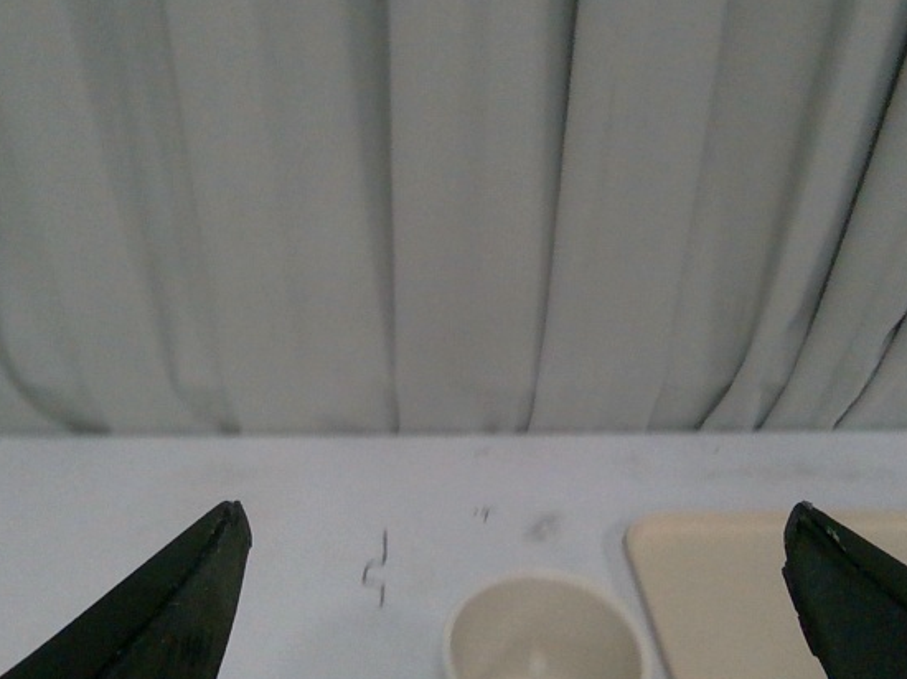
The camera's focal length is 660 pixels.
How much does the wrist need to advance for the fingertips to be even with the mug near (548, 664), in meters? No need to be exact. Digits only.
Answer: 0.17
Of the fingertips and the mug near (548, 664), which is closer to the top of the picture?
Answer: the fingertips
